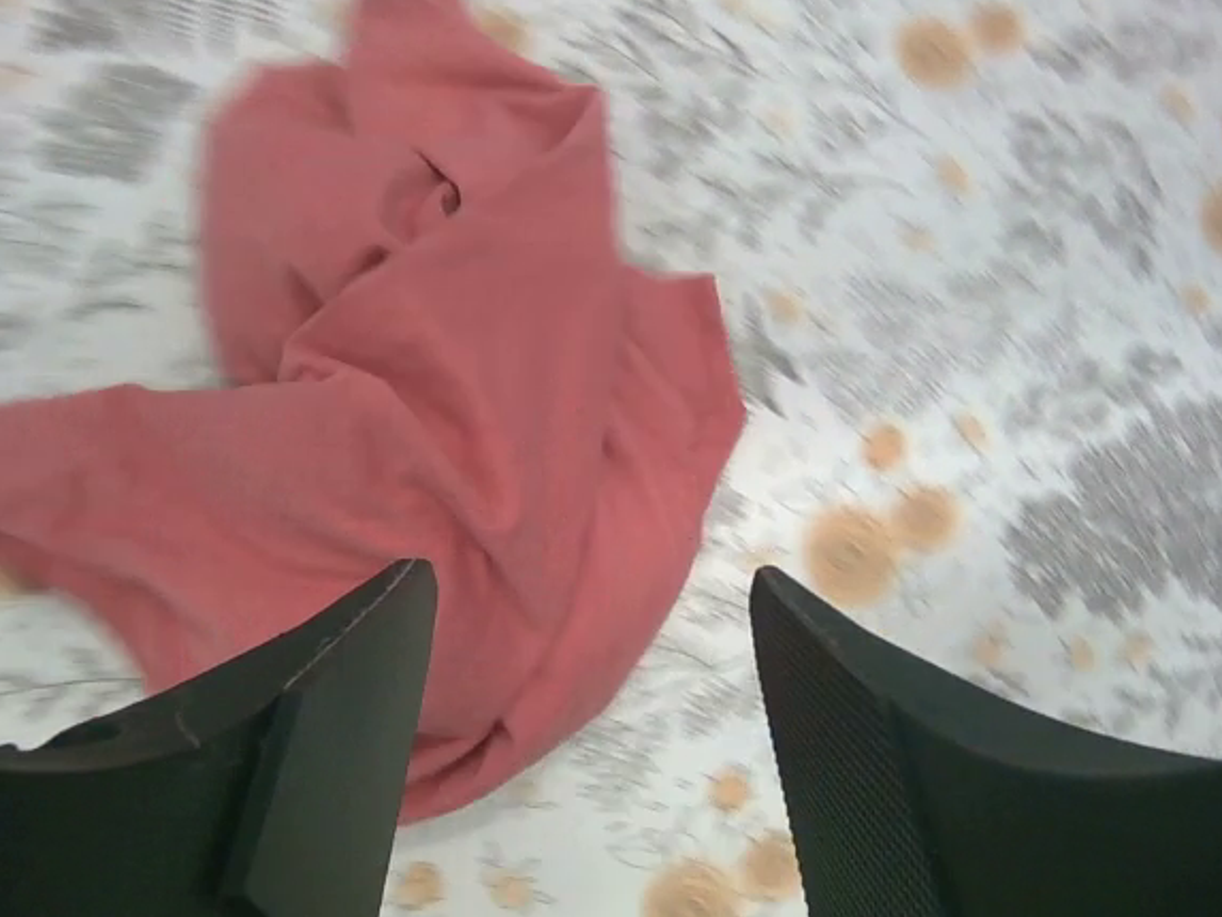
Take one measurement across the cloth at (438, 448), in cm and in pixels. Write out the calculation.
Physical span ≈ 25.0 cm
Edge pixels: (203, 248), (653, 630)
Span in the image = √((653 − 203)² + (630 − 248)²) = 590 px
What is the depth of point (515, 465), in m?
0.326
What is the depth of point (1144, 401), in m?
0.414
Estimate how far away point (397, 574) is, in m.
0.136
